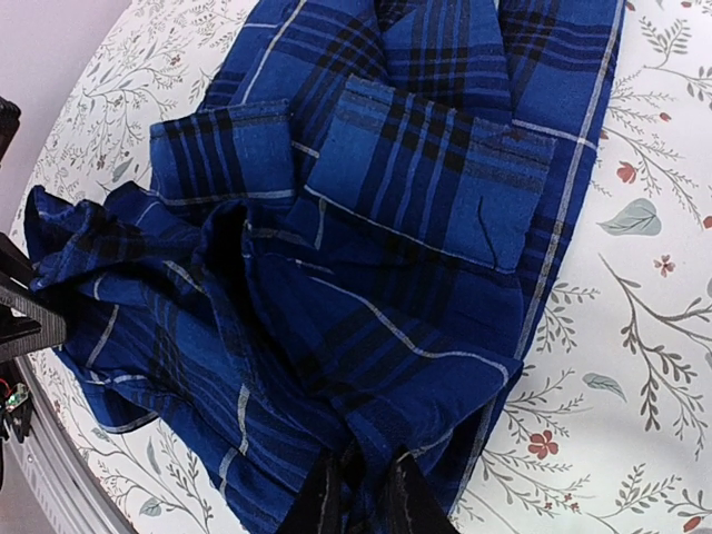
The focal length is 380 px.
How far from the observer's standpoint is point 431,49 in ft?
0.60

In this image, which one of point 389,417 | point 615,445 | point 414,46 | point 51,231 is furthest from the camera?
point 414,46

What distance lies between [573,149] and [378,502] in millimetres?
168

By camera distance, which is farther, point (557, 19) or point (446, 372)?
point (557, 19)

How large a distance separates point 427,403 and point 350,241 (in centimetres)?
8.8

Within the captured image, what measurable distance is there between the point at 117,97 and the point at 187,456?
0.37 m

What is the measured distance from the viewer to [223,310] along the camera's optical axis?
11.9 cm

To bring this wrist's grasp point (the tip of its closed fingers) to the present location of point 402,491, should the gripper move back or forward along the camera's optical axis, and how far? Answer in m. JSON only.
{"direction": "back", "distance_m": 0.026}

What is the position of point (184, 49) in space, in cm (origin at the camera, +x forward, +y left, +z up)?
(30.2, 17.0, 21.0)

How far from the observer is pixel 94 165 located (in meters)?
0.32

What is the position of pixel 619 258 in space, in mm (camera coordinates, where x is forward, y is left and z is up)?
(149, -122, 3)

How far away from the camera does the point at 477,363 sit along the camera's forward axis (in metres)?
0.12

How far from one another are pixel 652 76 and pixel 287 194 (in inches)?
8.57

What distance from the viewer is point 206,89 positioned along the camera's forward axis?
247mm

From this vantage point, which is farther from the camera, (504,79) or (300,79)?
(300,79)

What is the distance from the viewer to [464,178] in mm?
147

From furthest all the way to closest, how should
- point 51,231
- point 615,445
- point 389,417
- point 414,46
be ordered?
1. point 414,46
2. point 51,231
3. point 615,445
4. point 389,417

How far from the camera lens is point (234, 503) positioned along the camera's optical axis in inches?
4.80

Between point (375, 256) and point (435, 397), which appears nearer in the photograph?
point (435, 397)

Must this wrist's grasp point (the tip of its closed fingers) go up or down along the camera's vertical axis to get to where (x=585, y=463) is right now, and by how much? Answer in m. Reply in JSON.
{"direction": "down", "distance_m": 0.039}

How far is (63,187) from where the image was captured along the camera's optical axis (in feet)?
1.13

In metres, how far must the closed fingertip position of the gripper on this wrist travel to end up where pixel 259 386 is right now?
0.04

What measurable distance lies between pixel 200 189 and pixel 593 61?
0.22 m

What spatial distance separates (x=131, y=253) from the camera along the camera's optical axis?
0.457ft

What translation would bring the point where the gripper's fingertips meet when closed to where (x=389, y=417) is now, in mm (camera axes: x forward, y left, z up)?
(2, -7, 12)

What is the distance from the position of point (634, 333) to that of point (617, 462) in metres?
0.06

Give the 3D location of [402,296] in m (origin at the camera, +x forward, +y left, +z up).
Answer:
(0.165, -0.019, -0.014)
